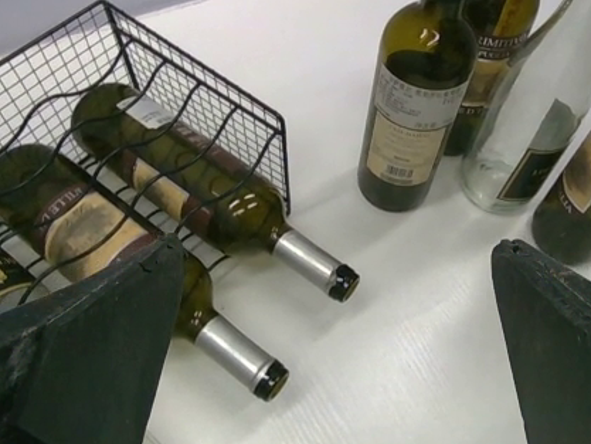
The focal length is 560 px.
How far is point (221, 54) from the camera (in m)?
0.65
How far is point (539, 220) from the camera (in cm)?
52.2
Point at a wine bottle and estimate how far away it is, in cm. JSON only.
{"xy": [216, 196], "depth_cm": 44.8}
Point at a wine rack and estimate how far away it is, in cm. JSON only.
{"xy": [14, 104], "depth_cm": 56.3}
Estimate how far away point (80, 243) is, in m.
0.41
